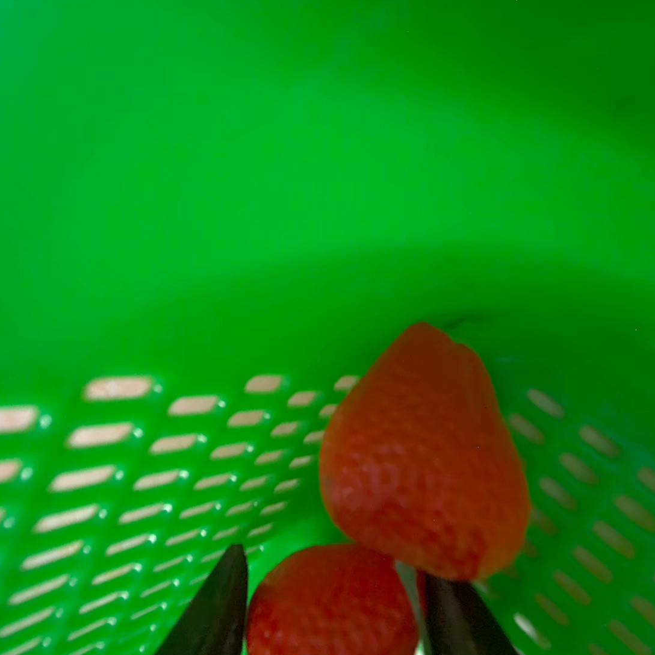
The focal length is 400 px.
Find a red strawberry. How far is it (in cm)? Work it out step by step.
Location: (421, 466)
Edges: (383, 552), (490, 380)
Apparent size = sqrt((490 - 383)**2 + (552 - 380)**2) = 203 px
Actual size ~ 3.7 cm
Distance = focal length * actual size / apparent size = 400 * 3.7 / 203 = 7.3 cm
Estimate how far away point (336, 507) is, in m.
0.08
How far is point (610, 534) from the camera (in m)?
0.09
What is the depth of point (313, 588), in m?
0.08
